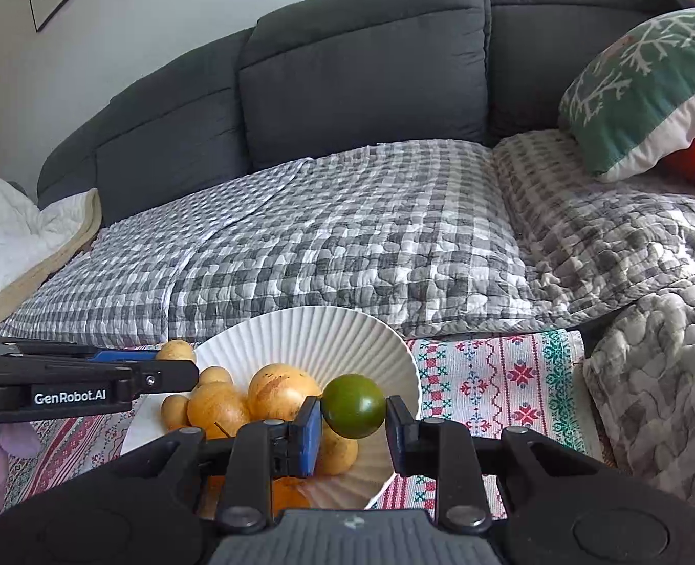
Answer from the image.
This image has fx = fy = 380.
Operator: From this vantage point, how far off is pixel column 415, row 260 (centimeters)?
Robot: about 30.3 cm
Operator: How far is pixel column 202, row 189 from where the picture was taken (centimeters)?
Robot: about 88.5 cm
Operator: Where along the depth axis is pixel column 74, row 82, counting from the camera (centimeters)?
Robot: about 108.6 cm
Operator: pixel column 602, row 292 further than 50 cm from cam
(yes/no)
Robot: no
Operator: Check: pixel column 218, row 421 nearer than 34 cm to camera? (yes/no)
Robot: yes
